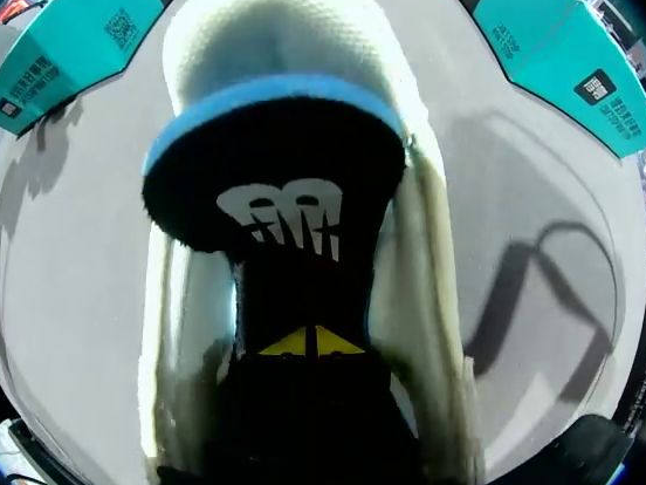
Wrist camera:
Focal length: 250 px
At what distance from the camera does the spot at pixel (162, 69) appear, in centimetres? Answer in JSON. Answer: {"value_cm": 15.1}
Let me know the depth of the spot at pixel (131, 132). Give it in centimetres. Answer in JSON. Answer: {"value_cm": 14.4}
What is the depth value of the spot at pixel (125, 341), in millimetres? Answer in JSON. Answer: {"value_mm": 129}
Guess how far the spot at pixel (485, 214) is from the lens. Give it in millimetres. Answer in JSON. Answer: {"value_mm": 144}
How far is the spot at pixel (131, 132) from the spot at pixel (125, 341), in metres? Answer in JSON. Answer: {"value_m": 0.165}
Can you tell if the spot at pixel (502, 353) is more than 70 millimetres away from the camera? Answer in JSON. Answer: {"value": true}
